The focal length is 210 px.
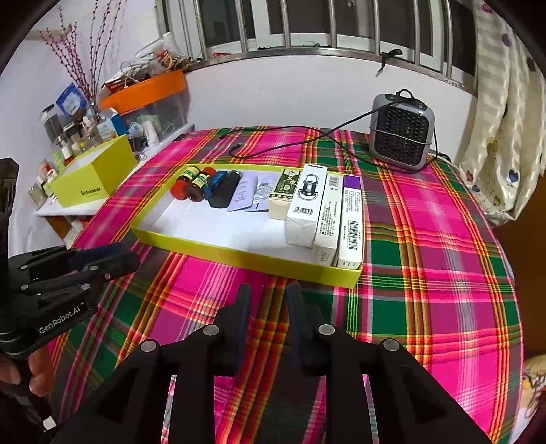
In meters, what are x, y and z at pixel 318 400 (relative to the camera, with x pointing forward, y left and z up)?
(0.126, -0.037, -0.132)

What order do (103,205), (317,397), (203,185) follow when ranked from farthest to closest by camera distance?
(103,205) → (203,185) → (317,397)

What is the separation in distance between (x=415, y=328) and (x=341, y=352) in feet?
0.49

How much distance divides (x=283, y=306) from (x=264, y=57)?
2.258 ft

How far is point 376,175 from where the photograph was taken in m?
0.32

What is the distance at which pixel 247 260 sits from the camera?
0.659 ft

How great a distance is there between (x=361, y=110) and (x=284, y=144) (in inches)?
14.53

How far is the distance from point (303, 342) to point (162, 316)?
174 millimetres

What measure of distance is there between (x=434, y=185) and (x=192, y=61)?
82.6 cm

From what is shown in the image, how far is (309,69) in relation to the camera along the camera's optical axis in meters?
0.49

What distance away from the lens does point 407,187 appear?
291 millimetres

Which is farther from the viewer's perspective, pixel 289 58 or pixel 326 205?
pixel 289 58

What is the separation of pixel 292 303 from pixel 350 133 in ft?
1.59

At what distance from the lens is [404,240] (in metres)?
0.22

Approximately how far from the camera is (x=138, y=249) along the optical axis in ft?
0.83

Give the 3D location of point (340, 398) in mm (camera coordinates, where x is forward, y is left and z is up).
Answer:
(44, -19, -46)

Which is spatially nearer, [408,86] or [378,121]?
[378,121]

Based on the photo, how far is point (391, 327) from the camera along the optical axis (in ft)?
0.52

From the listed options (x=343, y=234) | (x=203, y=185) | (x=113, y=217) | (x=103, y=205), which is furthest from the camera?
(x=103, y=205)

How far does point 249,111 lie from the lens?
2.080 feet

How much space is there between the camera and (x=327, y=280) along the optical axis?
0.19 metres

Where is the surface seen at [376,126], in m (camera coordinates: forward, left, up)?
(0.303, -0.186, 0.191)

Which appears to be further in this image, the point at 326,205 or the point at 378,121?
the point at 378,121
